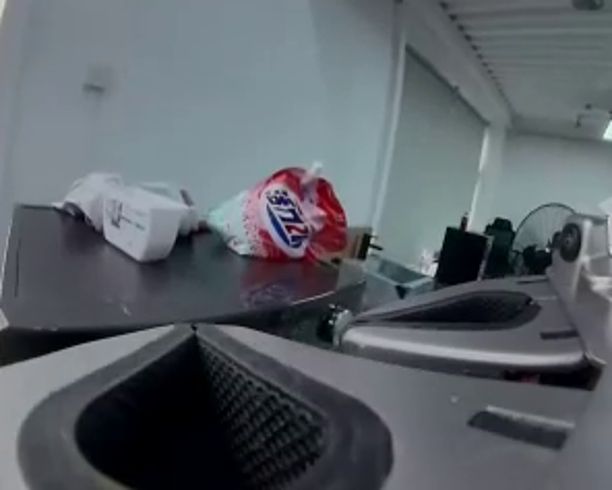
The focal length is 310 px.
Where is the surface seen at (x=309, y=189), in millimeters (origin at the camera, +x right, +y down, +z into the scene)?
(9, -114, 656)

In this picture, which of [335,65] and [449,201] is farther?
[449,201]

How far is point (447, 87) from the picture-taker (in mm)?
3492

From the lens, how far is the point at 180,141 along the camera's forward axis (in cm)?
113.6

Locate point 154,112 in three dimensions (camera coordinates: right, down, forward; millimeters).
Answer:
(-561, -503, 1012)

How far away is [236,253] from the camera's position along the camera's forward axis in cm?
61.8

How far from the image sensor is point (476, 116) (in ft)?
15.060

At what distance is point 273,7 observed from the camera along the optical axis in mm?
1271

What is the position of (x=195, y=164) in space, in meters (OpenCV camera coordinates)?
(-0.452, -0.334, 1.217)

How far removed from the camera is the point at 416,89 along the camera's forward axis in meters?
2.857

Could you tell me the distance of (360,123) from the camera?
2061mm

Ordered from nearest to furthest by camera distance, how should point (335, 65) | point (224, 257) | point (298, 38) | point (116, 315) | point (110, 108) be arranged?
point (116, 315) → point (224, 257) → point (110, 108) → point (298, 38) → point (335, 65)

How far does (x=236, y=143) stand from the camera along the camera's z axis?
4.412ft

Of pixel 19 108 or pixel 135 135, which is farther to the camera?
pixel 135 135

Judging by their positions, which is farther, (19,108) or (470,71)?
(470,71)

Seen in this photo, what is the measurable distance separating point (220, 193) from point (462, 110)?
12.973 feet

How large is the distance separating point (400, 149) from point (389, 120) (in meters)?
0.536

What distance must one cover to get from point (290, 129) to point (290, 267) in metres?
1.151

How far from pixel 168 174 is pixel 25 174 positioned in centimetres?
55.5

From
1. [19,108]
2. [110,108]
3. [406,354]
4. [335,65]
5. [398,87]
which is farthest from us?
[398,87]

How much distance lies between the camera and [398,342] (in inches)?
5.71

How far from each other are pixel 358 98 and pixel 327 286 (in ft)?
5.787

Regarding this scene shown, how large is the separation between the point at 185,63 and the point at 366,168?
1.536 metres
